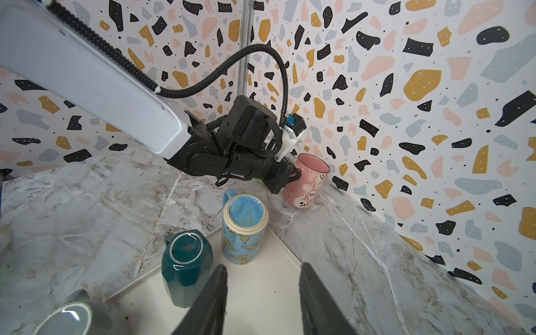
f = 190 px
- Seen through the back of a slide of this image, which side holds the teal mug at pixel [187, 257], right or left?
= right
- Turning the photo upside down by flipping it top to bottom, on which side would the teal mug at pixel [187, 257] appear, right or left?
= left
